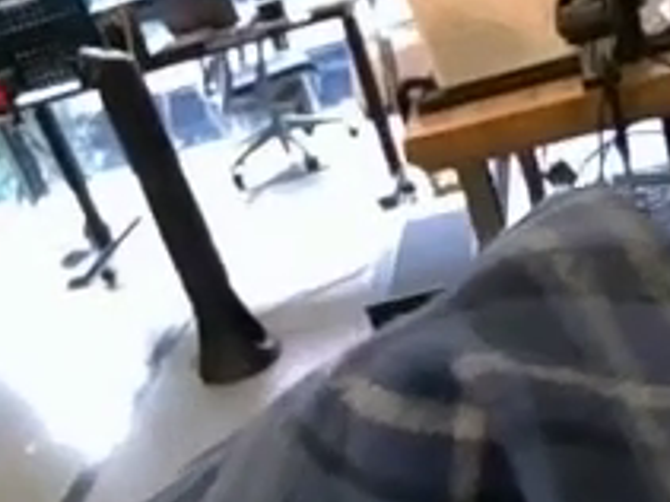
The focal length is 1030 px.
In this image, the depth of point [33, 303] is roughly 4.22 metres.
The camera sees point [46, 306] at a depth of 4.14 metres.
The range from the camera to point [100, 351] is 3.55 metres.
From the lens, point [328, 290] is about 3.19 metres away.
The camera is separated from point [328, 332] by 2.97 metres.
Ranking point [284, 258] and point [36, 484] by depth, the farther comes out as point [284, 258].
The 3D distance between point [100, 351] and point [328, 290] comes to 0.87 metres.
